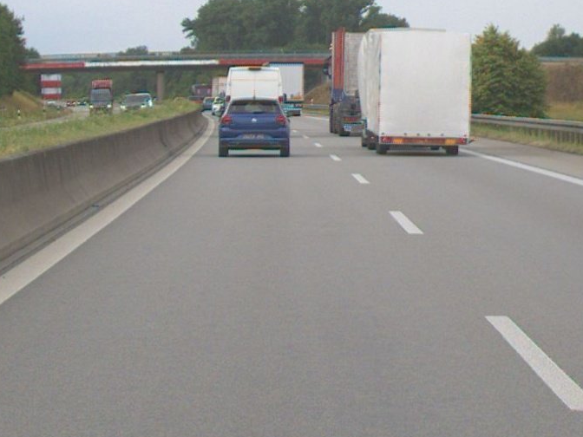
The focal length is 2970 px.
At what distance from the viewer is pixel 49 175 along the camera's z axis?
1243 inches

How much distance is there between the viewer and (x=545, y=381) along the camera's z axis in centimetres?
1547

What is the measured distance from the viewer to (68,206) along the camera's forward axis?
107 feet

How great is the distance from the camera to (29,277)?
23.9 m

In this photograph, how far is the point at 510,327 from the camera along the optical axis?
62.7ft

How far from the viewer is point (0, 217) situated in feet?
85.7
